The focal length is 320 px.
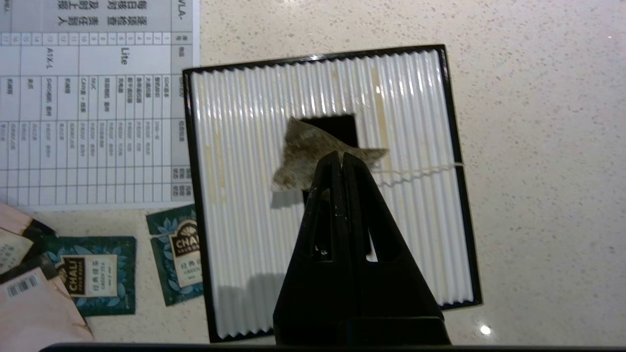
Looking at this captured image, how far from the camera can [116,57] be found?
310 millimetres

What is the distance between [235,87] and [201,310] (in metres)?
0.232

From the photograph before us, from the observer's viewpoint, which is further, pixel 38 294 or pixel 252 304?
pixel 38 294

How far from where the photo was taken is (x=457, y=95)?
1.056 ft

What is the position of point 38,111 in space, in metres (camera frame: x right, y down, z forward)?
(-0.263, -0.065, 0.303)

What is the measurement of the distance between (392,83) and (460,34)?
21.9cm

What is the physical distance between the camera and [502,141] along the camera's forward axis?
32.0 cm

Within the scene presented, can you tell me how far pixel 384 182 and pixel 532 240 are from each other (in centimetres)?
24.8

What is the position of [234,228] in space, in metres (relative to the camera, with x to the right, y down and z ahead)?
(-0.038, 0.023, 0.155)

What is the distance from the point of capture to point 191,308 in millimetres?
300

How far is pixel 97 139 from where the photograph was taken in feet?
0.999

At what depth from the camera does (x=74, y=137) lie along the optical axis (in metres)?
0.303

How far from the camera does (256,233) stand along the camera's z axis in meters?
0.155

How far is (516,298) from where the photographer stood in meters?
0.313

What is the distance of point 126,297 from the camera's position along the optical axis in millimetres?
295

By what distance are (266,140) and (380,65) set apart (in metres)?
0.070

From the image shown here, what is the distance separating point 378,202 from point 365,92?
79 millimetres

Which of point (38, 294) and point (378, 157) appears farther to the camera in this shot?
point (38, 294)

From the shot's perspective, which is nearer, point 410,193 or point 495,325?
point 410,193

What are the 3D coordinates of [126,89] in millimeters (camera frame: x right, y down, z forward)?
(-182, -88, 309)

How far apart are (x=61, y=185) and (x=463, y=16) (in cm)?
43.1
